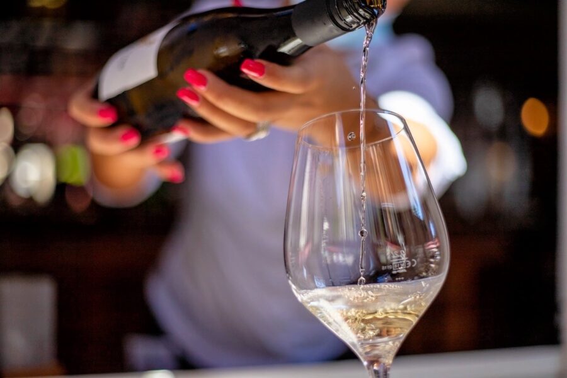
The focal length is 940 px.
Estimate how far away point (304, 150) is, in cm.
54.5
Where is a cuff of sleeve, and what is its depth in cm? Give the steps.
Position in the image: (440, 131)
Edges: (399, 91), (457, 177)
Apparent span = sqrt((457 - 399)^2 + (177 - 91)^2) = 104 px
True span: about 11.1 cm
Depth = focal length * true span / apparent span = 940 * 11.1 / 104 = 100.3 cm
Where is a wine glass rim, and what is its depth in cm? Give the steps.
Position in the image: (358, 110)
Edges: (300, 128), (406, 123)
Apparent span = sqrt((406 - 300)^2 + (128 - 123)^2) = 106 px
True span: about 6.1 cm
Depth = focal length * true span / apparent span = 940 * 6.1 / 106 = 54.1 cm
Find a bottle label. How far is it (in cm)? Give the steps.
Position in the image: (132, 65)
Edges: (98, 97), (177, 22)
Apparent span = sqrt((177 - 98)^2 + (97 - 22)^2) = 109 px
True span: about 8.1 cm
Depth = focal length * true span / apparent span = 940 * 8.1 / 109 = 69.9 cm
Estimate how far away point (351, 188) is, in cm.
53.2
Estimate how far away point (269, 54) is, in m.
0.654
